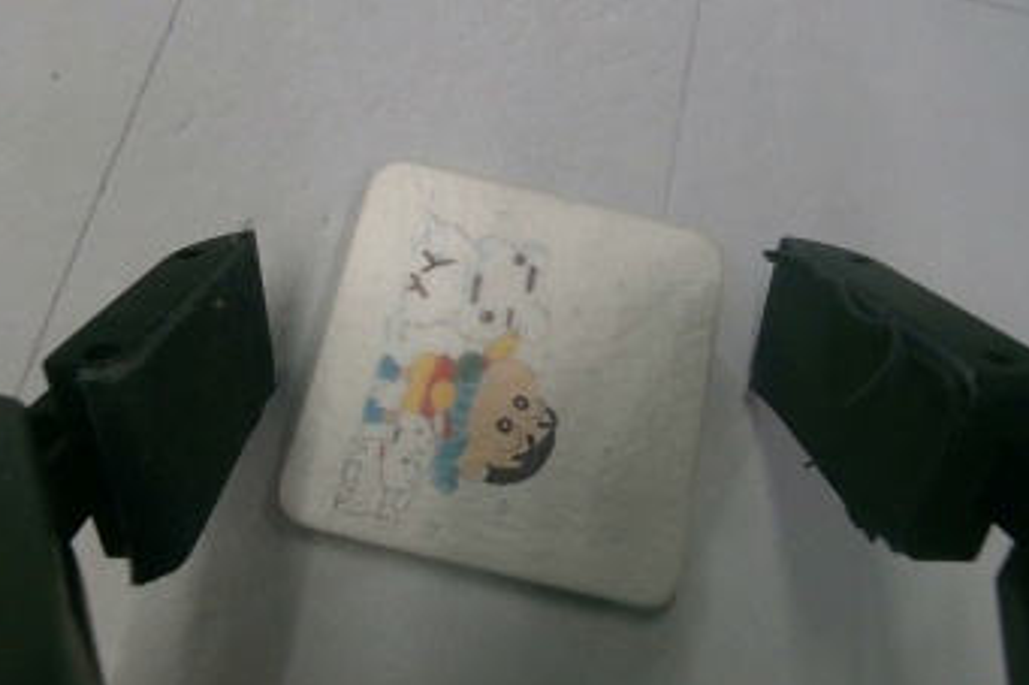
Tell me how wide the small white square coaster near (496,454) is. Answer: 57 mm
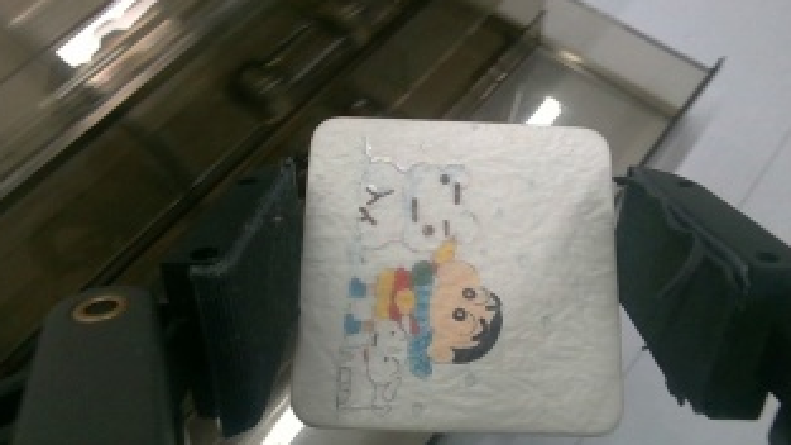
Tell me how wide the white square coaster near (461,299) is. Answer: 55 mm
